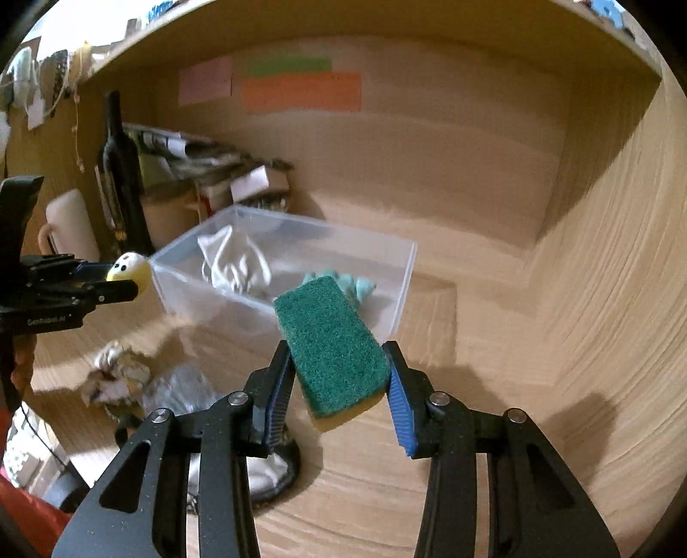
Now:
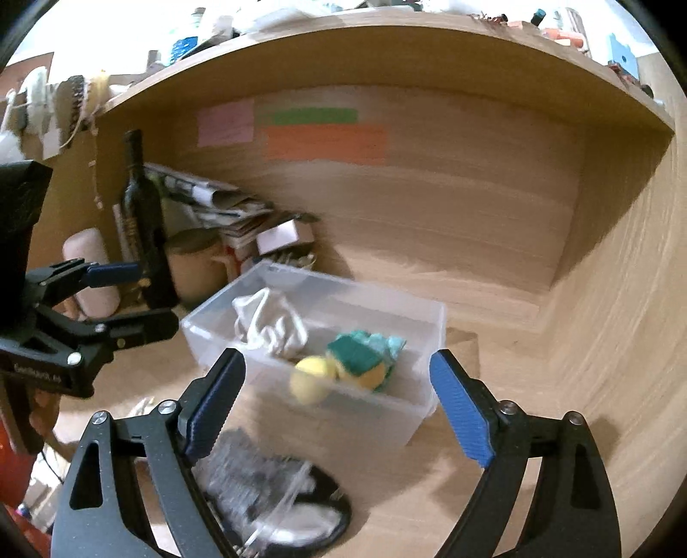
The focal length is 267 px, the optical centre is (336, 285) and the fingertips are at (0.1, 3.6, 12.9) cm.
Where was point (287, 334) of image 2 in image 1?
[251, 273]
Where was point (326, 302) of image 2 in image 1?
[296, 244]
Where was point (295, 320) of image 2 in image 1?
[259, 259]
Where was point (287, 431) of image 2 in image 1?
[243, 371]
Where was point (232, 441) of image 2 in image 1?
[181, 377]
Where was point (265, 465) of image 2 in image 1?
[209, 400]
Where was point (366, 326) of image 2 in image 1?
[335, 268]
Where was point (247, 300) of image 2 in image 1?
[210, 238]
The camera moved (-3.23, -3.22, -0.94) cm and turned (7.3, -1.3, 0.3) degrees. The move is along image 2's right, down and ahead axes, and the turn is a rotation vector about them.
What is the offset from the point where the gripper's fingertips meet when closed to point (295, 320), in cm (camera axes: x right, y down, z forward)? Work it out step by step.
Same point in image 1: (259, 259)
Lens distortion: too large to triangulate
Depth by eye ~ 30.3 cm
Right of the camera = (x - centre x) * depth / focal length = (295 - 336) * 30.3 / 267 = -4.7 cm
Down from the camera = (y - centre y) * depth / focal length = (320 - 285) * 30.3 / 267 = 4.0 cm
From the fingertips = (right, down, depth) - fingertips = (-4.7, 4.0, 30.3) - (0.1, 3.6, 12.9) = (-4.8, 0.4, 17.4) cm
Between the fingers? no
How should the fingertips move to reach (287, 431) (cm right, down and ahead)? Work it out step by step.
Same point in image 1: (243, 371)
Lens distortion: significant, but it mostly cancels in the depth
Without the rotation = (243, 371) rotated by (-7.3, 1.3, -0.3) degrees = (246, 410)
Shift in x = 246 - 287 = -41 px
Pixels from centre = 246 - 336 = -90 px
Depth = (focal length * move right - pixels from centre * move ahead) / shift = (267 * (-3.23) - (-90) * (-0.94)) / (-41) = (-862.41 - 84.6) / (-41) = -947.01 / (-41) = 23.1 cm
Right of the camera ~ -4.8 cm
Down from the camera ~ 14.4 cm
From the fingertips = (right, down, depth) - fingertips = (-4.8, 14.4, 23.1) - (0.1, 3.6, 12.9) = (-4.9, 10.8, 10.2) cm
Between the fingers? no
